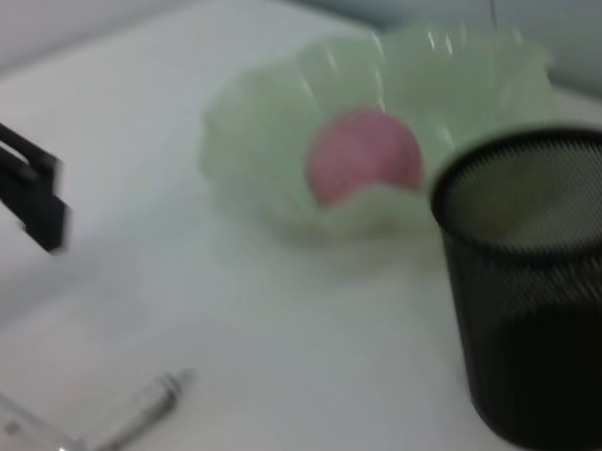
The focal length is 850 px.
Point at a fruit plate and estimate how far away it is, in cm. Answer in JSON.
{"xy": [464, 86], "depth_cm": 55.8}
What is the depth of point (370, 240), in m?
0.467
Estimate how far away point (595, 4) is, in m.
0.533
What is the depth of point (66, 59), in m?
0.809
